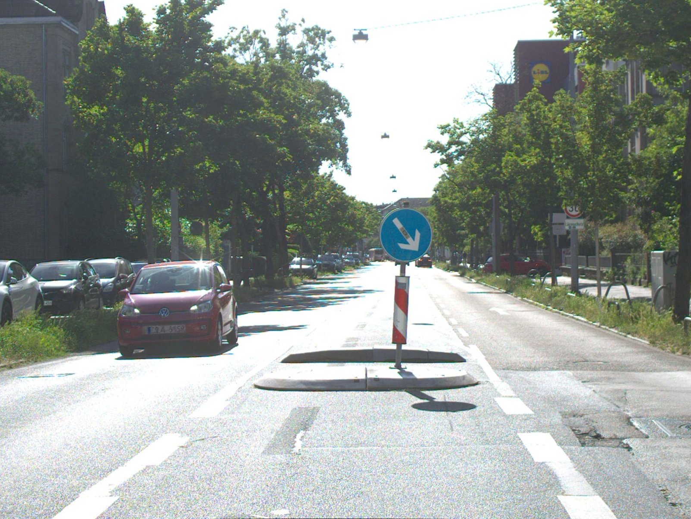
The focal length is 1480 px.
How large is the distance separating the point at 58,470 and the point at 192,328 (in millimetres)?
13043

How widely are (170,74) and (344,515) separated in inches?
1113

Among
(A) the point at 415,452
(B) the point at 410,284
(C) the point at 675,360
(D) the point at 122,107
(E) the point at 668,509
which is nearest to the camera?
(E) the point at 668,509

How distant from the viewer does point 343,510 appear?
8.53 m

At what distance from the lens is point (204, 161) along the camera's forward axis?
36270mm

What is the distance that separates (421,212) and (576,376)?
10.7ft

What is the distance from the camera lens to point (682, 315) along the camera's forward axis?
27352mm

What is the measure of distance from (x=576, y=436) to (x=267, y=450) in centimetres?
246

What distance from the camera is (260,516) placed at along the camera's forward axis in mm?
8367

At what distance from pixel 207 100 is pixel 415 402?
76.3ft

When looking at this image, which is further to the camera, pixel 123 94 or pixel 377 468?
pixel 123 94

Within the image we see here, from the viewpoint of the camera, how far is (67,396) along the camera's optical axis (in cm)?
1586

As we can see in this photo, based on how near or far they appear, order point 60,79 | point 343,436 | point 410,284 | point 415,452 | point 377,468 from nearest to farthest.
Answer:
point 377,468 < point 415,452 < point 343,436 < point 410,284 < point 60,79

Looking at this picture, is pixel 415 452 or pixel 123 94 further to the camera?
pixel 123 94

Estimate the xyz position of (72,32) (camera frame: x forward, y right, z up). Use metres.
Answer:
(72.76, -13.46, 11.12)

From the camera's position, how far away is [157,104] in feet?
119

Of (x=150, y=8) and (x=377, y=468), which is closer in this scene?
(x=377, y=468)

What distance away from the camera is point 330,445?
11.7 m

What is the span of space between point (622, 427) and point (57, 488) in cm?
484

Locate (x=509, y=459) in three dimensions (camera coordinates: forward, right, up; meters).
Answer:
(10.39, 1.15, -1.39)

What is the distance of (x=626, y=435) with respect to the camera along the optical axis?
1171cm

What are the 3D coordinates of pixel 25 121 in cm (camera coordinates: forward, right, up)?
(7283, -1582, 677)

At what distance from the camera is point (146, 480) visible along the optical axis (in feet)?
32.3
